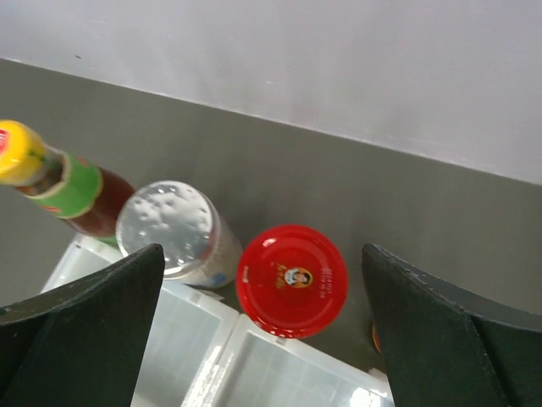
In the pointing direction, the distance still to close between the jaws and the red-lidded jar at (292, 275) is 14 millimeters.
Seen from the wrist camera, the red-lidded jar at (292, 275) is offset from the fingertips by 16 millimeters right.
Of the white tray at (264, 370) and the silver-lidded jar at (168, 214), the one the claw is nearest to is the silver-lidded jar.
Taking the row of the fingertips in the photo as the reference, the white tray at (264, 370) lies below it.
